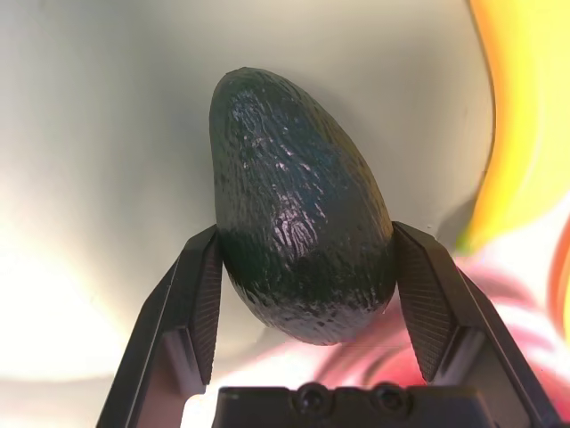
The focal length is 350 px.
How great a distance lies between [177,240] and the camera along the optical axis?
0.450ft

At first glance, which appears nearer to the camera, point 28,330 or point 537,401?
point 537,401

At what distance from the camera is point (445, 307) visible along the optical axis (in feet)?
0.308

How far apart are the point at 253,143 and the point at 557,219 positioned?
185 mm

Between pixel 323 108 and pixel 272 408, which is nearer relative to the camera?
pixel 272 408

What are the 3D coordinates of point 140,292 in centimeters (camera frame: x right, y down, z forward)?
(-5.6, 3.2, 14.1)

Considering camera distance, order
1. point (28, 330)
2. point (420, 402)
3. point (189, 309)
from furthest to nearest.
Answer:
point (28, 330) → point (189, 309) → point (420, 402)

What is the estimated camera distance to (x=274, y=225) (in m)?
0.108

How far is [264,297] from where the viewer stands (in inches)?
4.57

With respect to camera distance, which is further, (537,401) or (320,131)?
(320,131)

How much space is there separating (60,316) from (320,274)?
4.08 inches

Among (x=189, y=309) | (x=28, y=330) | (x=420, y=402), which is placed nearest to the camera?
(x=420, y=402)

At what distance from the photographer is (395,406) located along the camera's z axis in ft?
0.213

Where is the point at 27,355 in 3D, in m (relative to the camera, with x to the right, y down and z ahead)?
(-0.100, 0.056, 0.137)

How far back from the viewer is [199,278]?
10.2cm

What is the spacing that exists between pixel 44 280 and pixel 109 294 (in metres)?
0.023

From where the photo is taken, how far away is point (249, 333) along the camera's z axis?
164 millimetres

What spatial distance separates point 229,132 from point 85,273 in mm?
77

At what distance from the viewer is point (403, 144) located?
151 mm

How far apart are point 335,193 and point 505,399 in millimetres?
65

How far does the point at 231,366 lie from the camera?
0.549 ft

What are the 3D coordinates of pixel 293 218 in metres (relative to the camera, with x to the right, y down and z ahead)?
(0.004, 0.002, 0.107)

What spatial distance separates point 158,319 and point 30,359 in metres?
0.089
